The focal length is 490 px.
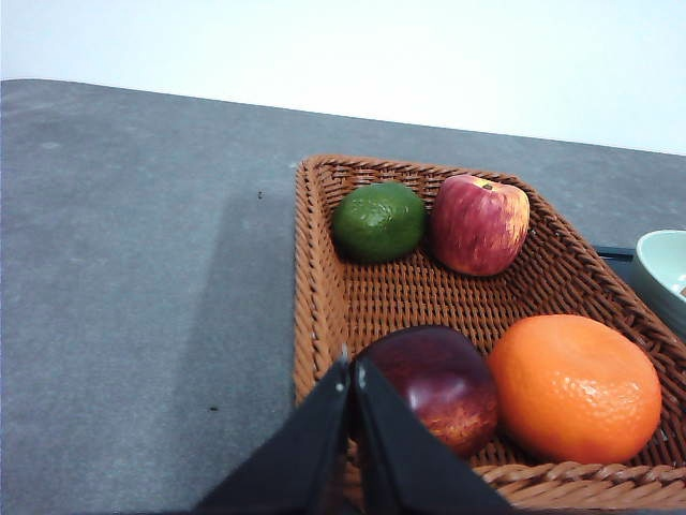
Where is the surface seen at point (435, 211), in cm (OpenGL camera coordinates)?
(5.8, 3.3, -35.8)

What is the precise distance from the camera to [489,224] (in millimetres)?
334

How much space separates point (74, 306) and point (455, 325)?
23.9 cm

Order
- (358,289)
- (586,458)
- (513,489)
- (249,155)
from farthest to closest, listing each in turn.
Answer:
1. (249,155)
2. (358,289)
3. (586,458)
4. (513,489)

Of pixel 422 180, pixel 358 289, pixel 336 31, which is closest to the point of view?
pixel 358 289

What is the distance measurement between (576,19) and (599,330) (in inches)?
23.11

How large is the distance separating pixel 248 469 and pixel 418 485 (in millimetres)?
27

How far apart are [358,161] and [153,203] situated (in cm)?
17.9

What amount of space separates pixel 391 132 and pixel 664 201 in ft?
1.173

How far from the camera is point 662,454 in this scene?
0.749 feet

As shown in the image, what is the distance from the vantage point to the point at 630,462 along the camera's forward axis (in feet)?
0.747

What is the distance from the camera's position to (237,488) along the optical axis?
7.3 centimetres

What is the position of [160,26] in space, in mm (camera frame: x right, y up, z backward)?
(-252, 295, -628)

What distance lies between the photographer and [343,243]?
344 millimetres

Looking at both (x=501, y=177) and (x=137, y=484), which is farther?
(x=501, y=177)

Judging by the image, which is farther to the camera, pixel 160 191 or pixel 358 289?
pixel 160 191

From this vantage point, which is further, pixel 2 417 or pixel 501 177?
pixel 501 177

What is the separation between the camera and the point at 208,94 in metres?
0.680

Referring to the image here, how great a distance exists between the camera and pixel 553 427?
0.209 metres

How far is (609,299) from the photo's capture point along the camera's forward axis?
292mm

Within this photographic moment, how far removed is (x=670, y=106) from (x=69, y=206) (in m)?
0.815

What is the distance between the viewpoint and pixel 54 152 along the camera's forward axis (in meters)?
0.472

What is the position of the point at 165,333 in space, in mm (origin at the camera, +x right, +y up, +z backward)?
(-115, -46, -293)
